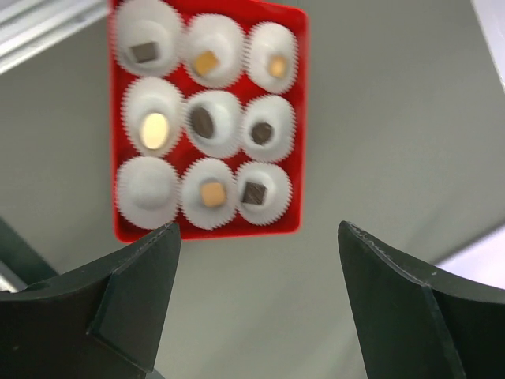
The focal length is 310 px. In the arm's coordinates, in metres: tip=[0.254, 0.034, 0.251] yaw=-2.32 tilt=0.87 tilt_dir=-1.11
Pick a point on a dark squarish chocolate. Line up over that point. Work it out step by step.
Dark squarish chocolate: pixel (144, 53)
Where the gripper would land: (189, 194)
Error right in the picture ~ -0.043 m
Error up in the picture ~ 0.148 m
Picture right, in the arm's axes = (cos(yaw), sin(yaw)) = (cos(-2.32), sin(-2.32)) = (-0.681, -0.732)
Picture up, in the arm's axes = (-sin(yaw), cos(yaw)) = (0.732, -0.681)
Move = error right * picture right + error up * picture up = -0.043 * (-0.681, -0.732) + 0.148 * (0.732, -0.681) = (0.138, -0.069) m
Target = tip + move = (0.254, 0.034) + (0.138, -0.069) = (0.392, -0.035) m
Distance to move = sqrt(0.138**2 + (-0.069)**2) = 0.154 m
Lined up already (within 0.02 m)? 0.154 >= 0.02, so no
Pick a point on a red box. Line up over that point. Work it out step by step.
Red box: pixel (248, 12)
Where the gripper would land: (189, 194)
Error right in the picture ~ 0.064 m
Error up in the picture ~ 0.199 m
Picture right, in the arm's axes = (cos(yaw), sin(yaw)) = (cos(-2.32), sin(-2.32)) = (-0.681, -0.732)
Picture up, in the arm's axes = (-sin(yaw), cos(yaw)) = (0.732, -0.681)
Move = error right * picture right + error up * picture up = 0.064 * (-0.681, -0.732) + 0.199 * (0.732, -0.681) = (0.102, -0.182) m
Target = tip + move = (0.254, 0.034) + (0.102, -0.182) = (0.356, -0.148) m
Distance to move = sqrt(0.102**2 + (-0.182)**2) = 0.209 m
Lined up already (within 0.02 m)? 0.209 >= 0.02, so no
